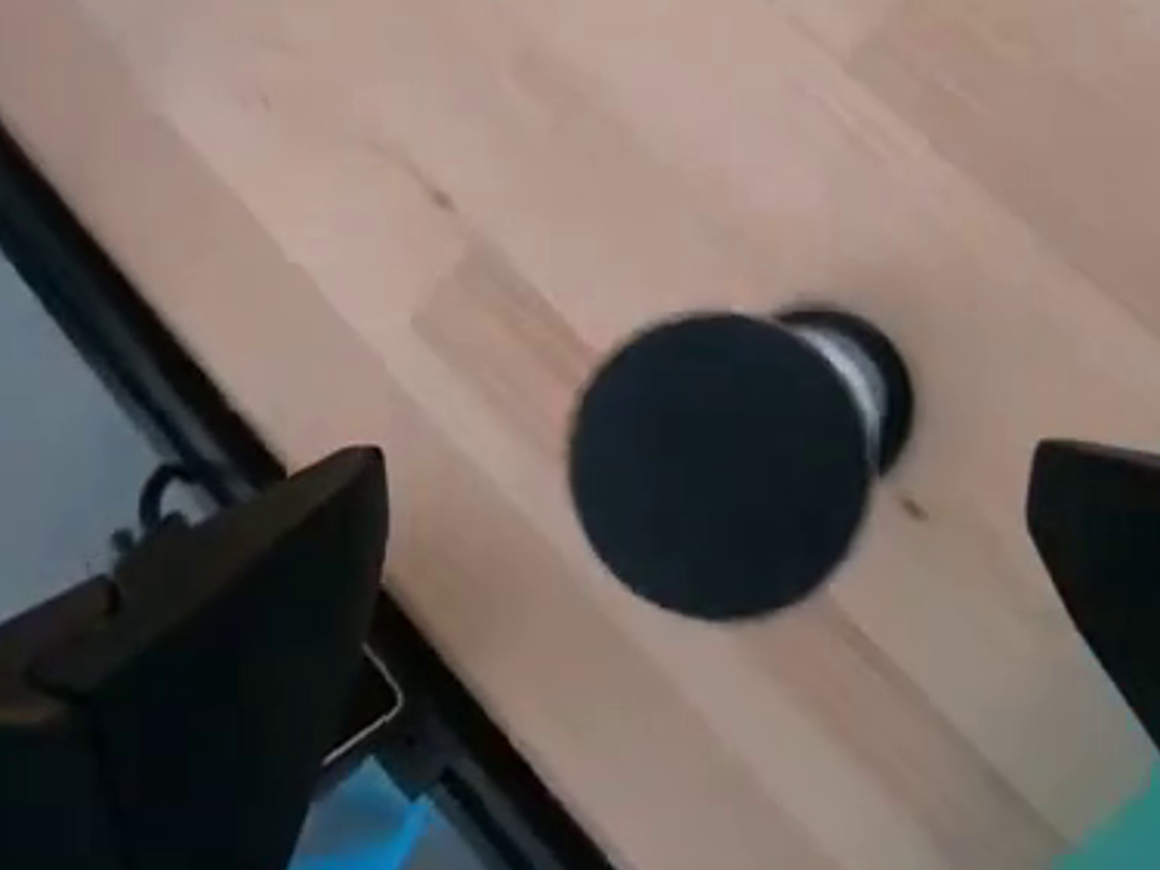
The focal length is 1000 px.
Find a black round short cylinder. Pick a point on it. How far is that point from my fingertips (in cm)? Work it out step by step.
Where the fingertips would meet: at (726, 493), depth ≈ 10.9 cm
Black round short cylinder: at (732, 442), depth ≈ 14.6 cm
Ahead = object depth - fingertip depth = 14.6 - 10.9 = 3.7 cm
Right of the fingertips ≈ 0.5 cm
Down from the fingertips ≈ -0.1 cm
Total distance = √(ahead² + right² + down²) = √(3.7² + 0.5² + (-0.1)²) = 3.7 cm
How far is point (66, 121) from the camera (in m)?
0.321
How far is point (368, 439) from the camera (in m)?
0.285
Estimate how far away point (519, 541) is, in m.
0.269
